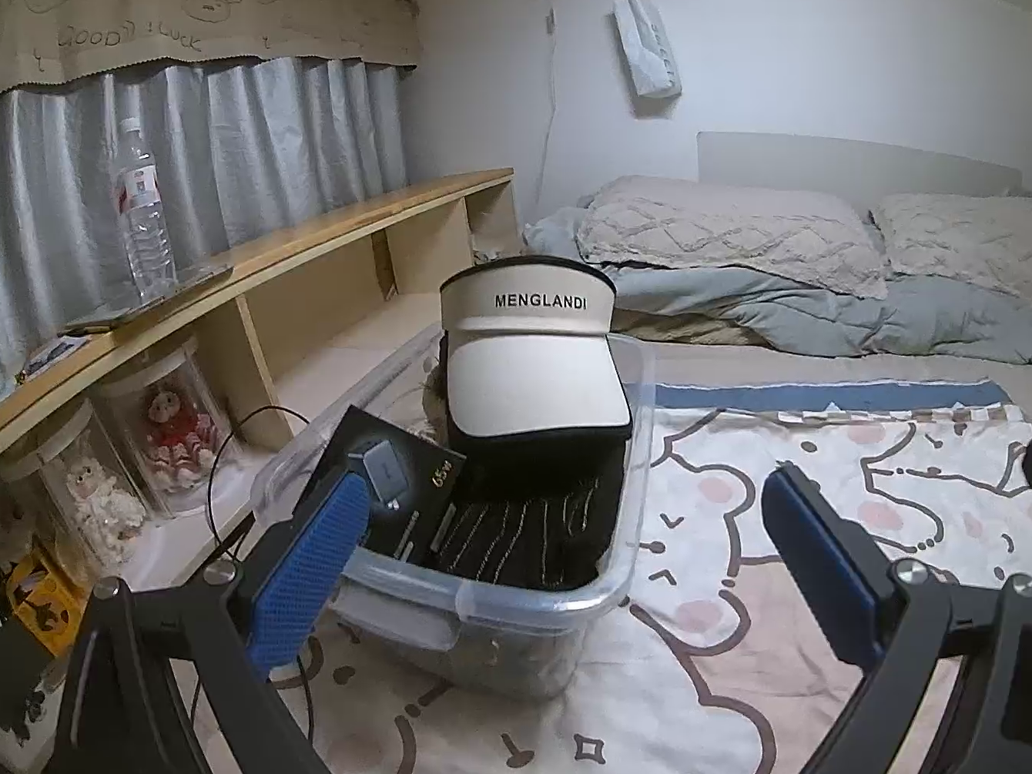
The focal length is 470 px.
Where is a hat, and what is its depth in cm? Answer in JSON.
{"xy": [528, 359], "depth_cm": 37.0}
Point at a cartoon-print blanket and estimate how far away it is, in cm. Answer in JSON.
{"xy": [704, 692], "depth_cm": 28.8}
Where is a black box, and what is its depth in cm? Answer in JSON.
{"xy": [409, 474], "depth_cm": 26.9}
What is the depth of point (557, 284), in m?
0.393
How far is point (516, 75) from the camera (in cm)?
126.4
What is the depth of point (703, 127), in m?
1.207
